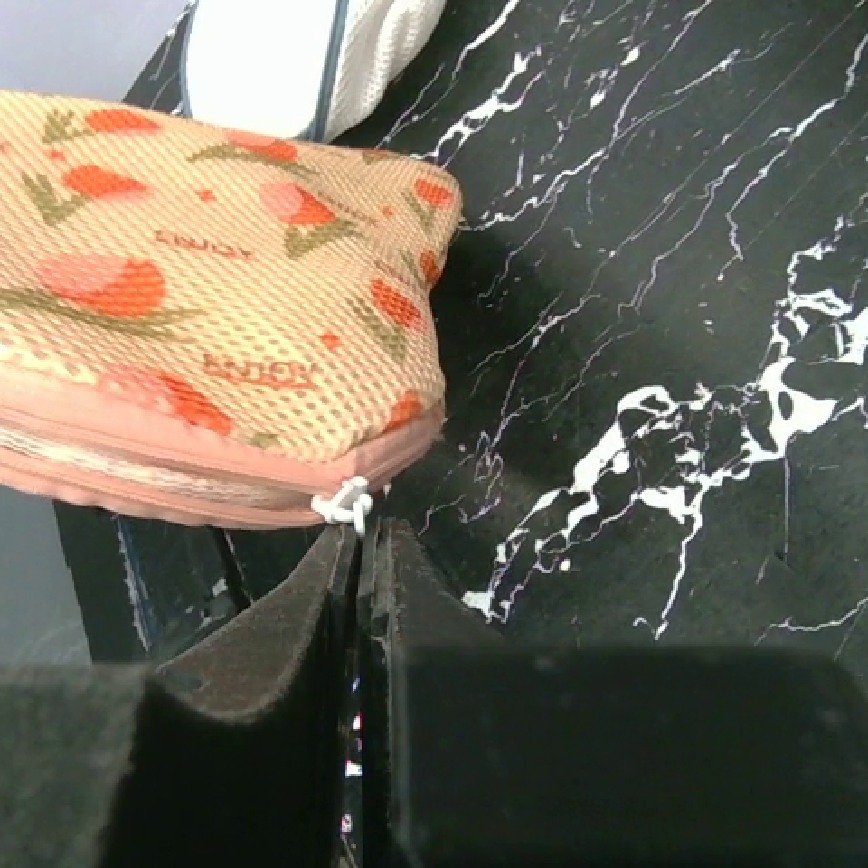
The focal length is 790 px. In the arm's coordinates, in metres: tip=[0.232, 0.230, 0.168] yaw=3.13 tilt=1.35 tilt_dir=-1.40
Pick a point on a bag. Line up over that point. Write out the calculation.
Bag: at (89, 290)
Spot straight below the gripper: (663, 636)
Offset right in the picture ≈ -0.039 m
Offset up in the picture ≈ 0.049 m
Picture right, in the arm's axes = (cos(yaw), sin(yaw)) = (cos(3.13), sin(3.13)) = (-1.000, 0.012)
Picture up, in the arm's axes = (-sin(yaw), cos(yaw)) = (-0.012, -1.000)
Move = offset right × picture right + offset up × picture up = -0.039 × (-1.000, 0.012) + 0.049 × (-0.012, -1.000) = (0.038, -0.049) m
Goal = tip + move = (0.232, 0.230) + (0.038, -0.049) = (0.270, 0.181) m
Distance to move = √(0.038² + (-0.049)²) = 0.062 m
Lined up before moving (within 0.02 m)? 0.062 ≥ 0.02, so no
